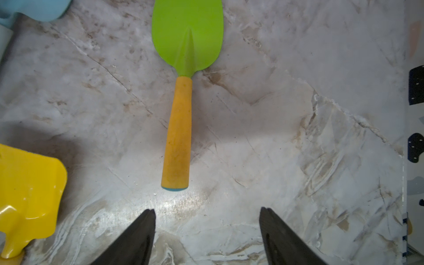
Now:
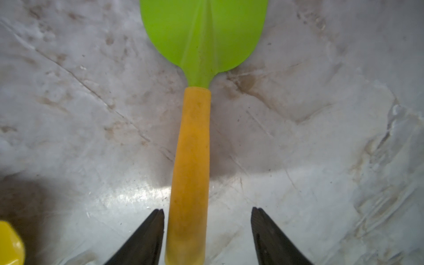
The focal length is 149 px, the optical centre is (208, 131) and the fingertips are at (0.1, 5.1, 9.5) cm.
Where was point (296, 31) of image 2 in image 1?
[244, 47]
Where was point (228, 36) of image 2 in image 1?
[201, 49]
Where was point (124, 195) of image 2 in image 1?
[132, 153]
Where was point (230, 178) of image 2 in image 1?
[207, 142]
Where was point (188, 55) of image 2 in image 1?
[178, 59]
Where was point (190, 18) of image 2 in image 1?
[179, 39]
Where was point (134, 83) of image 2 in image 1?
[144, 76]
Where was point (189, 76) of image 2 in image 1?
[179, 71]
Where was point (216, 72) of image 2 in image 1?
[196, 70]
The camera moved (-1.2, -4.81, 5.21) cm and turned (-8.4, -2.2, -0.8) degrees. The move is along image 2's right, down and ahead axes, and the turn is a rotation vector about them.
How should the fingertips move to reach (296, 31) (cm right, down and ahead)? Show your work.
Match in image 1: (244, 47)
Lens distortion: small
With the camera's turn undone = (244, 47) rotated by (8.4, 2.2, 0.8) degrees = (256, 15)
Shift in x = 256 - 296 = -40 px
Pixels from centre = 256 - 208 = 48 px
Depth = (focal length · move right - pixels from centre · move ahead) / shift = (149 · (-1.2) - 48 · 5.21) / (-40) = (-178.8 - 250.08) / (-40) = -428.88 / (-40) = 10.7 cm
Right of the camera ≈ 6.4 cm
Down from the camera ≈ -6.8 cm
Offset = (right, down, depth) - fingertips = (6.4, -6.8, 10.7) - (0.1, 5.1, 9.5) = (6.3, -11.9, 1.2) cm
Between the fingers? no
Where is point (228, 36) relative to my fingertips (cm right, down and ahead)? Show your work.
Match in image 1: (201, 49)
Lens distortion: small
With the camera's turn undone = (201, 49) rotated by (8.4, 2.2, 0.8) degrees = (208, 18)
Shift in x = 208 - 228 = -20 px
Pixels from centre = 208 - 208 = 0 px
Depth = (focal length · move right - pixels from centre · move ahead) / shift = (149 · (-1.2) - 0 · 5.21) / (-20) = (-178.8 - 0) / (-20) = -178.8 / (-20) = 8.9 cm
Right of the camera ≈ 1.2 cm
Down from the camera ≈ -5.3 cm
Offset = (right, down, depth) - fingertips = (1.2, -5.3, 8.9) - (0.1, 5.1, 9.5) = (1.1, -10.4, -0.6) cm
Between the fingers? no
